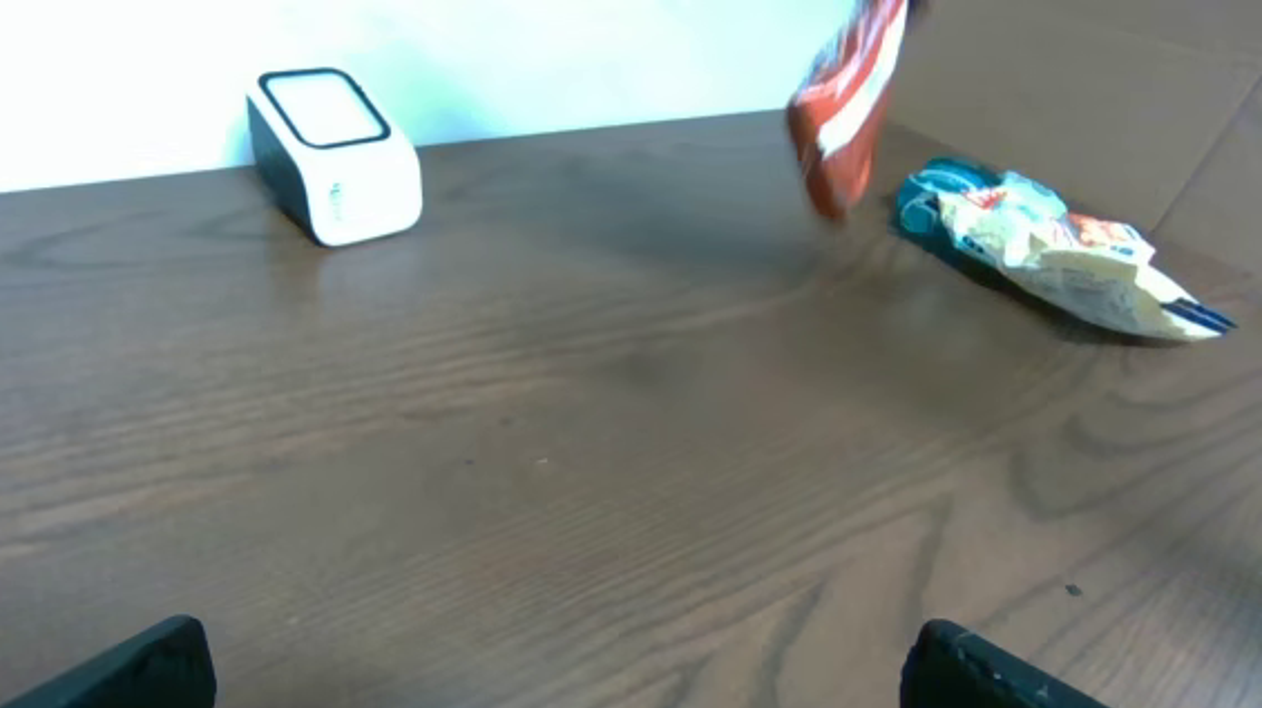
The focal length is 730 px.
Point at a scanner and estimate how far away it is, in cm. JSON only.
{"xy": [336, 155], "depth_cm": 48.7}
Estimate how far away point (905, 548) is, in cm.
37.1
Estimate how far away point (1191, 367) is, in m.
0.571
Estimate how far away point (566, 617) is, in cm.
31.0
